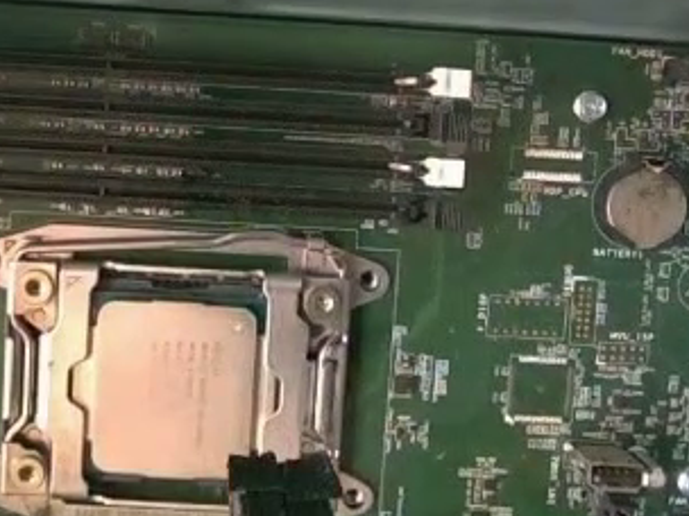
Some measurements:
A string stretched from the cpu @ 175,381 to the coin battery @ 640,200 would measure 124 mm.
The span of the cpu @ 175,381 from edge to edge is 45 mm.
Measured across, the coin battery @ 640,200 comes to 23 mm.
